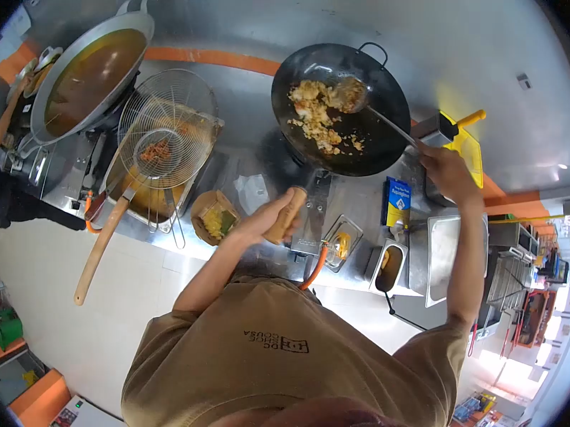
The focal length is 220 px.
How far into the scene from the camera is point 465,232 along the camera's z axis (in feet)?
0.88

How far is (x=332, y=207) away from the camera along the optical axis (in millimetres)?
726

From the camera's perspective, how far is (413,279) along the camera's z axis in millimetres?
721

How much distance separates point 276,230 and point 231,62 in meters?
0.76

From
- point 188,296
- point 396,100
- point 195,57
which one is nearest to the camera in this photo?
point 188,296

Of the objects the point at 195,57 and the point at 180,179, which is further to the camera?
the point at 195,57

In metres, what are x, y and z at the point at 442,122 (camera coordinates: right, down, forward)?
(0.536, -0.312, 0.551)

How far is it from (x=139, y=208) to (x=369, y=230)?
74.0cm

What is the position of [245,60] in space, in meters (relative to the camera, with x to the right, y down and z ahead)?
(-0.159, -0.628, 0.726)

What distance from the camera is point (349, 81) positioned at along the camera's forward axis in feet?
1.56

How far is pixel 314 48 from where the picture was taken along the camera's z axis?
1.432 ft

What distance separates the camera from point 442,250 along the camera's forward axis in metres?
0.77

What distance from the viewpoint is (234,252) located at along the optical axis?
1.344ft

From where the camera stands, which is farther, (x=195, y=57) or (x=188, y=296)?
(x=195, y=57)

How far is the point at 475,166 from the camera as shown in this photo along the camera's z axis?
69.0 centimetres

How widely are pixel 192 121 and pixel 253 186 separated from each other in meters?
0.26

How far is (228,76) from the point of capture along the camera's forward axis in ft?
2.17

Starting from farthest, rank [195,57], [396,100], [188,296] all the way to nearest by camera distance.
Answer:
[195,57] > [396,100] > [188,296]

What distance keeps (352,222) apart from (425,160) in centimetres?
41.2

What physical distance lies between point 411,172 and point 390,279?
45.5 centimetres

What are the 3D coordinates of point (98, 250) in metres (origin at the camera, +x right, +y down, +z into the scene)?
(-0.465, 0.090, 0.390)

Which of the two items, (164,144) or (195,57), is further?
(195,57)

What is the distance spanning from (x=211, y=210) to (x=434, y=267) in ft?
3.01
